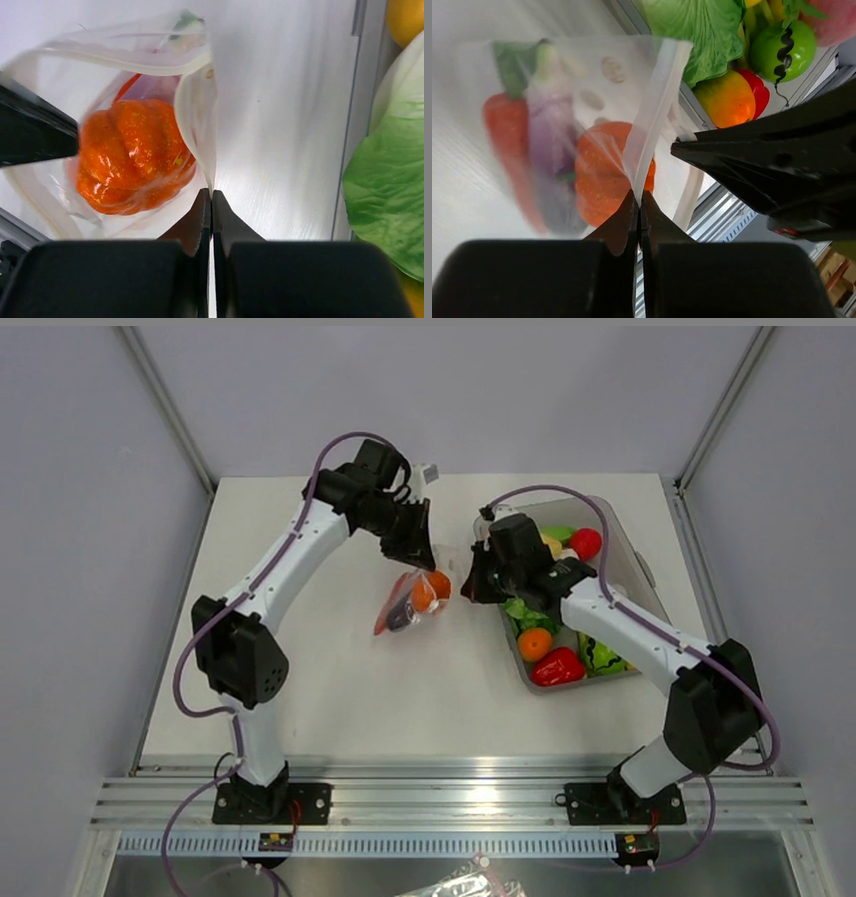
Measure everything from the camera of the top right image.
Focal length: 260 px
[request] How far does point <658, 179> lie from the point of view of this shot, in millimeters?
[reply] approx. 409 mm
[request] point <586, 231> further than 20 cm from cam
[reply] yep
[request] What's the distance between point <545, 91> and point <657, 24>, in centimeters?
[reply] approx. 14.4 cm
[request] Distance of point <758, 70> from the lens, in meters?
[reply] approx. 0.369 m
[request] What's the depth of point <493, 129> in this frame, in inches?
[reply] approx. 10.8 in
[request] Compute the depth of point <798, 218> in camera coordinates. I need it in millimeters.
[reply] approx. 143 mm
